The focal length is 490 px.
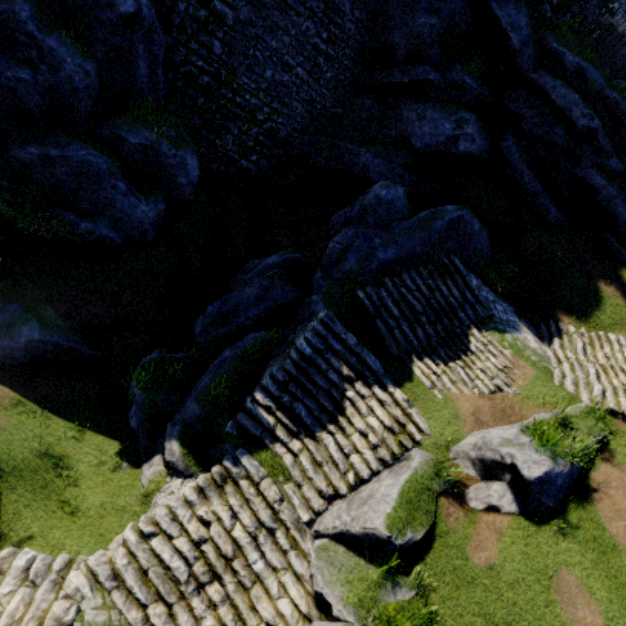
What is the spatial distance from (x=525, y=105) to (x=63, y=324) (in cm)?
1718

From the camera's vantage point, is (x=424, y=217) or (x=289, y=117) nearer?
(x=424, y=217)

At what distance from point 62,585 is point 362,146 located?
1638cm

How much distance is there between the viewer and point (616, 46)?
20.3 metres

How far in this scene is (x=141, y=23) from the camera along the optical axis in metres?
14.9

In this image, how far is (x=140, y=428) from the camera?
464 inches

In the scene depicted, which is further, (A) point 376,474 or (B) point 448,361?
(B) point 448,361

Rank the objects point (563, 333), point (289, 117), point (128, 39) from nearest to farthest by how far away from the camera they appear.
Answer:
point (128, 39), point (563, 333), point (289, 117)

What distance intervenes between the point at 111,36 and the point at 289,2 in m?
6.09

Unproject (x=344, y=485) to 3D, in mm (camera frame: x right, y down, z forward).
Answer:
(697, 3895, 10754)

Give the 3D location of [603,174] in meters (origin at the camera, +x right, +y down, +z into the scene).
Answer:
(10.12, -4.76, 18.01)

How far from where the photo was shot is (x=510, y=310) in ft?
54.5

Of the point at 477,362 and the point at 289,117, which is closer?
the point at 477,362

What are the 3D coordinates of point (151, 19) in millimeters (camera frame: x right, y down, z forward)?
(-4792, -8577, 15027)

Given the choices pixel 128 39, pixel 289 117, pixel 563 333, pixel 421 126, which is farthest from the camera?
pixel 289 117

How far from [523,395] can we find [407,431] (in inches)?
142

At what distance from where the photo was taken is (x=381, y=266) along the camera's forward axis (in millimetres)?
15436

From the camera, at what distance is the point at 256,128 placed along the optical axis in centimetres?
1905

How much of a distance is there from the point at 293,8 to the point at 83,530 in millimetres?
16924

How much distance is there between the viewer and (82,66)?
534 inches

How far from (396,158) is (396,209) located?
3286 mm

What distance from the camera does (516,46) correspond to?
1785 cm

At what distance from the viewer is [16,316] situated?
13189mm
